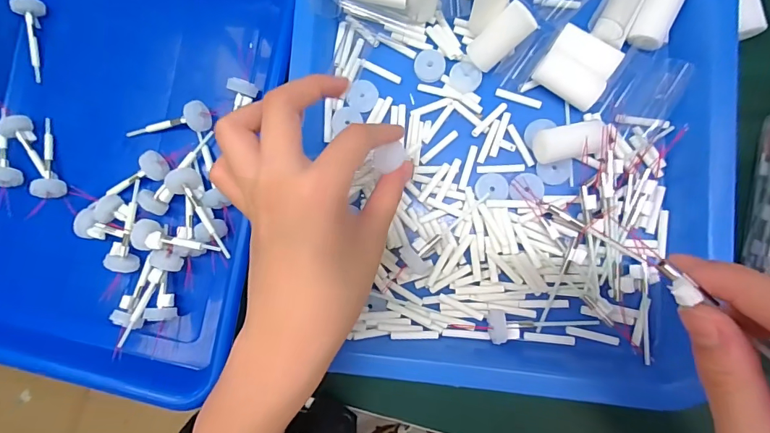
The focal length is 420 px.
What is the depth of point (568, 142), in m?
0.25
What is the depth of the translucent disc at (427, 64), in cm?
28.6
